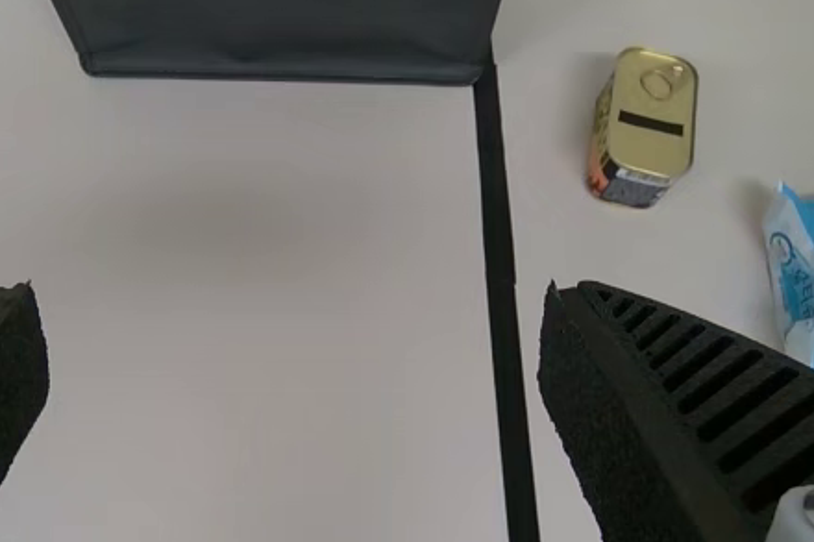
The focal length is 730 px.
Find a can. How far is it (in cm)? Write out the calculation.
Location: (646, 110)
Opposite edges: (636, 205), (652, 53)
Span in pixels = sqrt((652 - 636)^2 + (205 - 53)^2) = 153 px
Real span ≈ 10.7 cm
Distance from the camera = focal length * real span / span in pixels = 730 * 10.7 / 153 = 51.1 cm
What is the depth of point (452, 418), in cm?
43.6
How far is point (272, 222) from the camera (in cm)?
48.7
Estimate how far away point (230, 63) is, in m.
0.53
